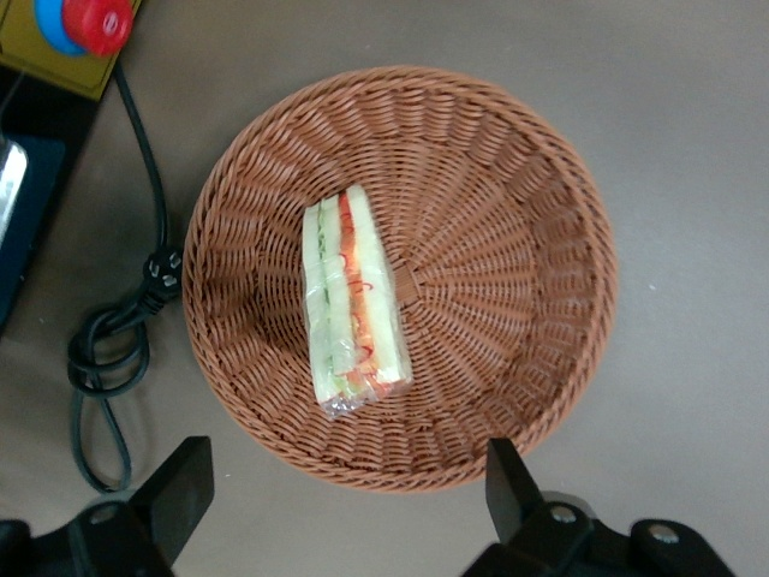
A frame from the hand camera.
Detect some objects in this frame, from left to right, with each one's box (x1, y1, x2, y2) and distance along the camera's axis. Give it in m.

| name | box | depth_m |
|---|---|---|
| black power cable | [67, 61, 183, 493] | 0.381 |
| brown wicker basket | [184, 67, 616, 492] | 0.345 |
| wrapped sandwich | [303, 185, 412, 417] | 0.256 |

